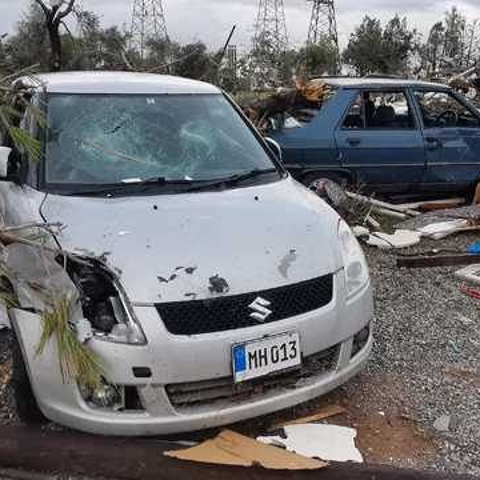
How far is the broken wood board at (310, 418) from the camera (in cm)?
311.7
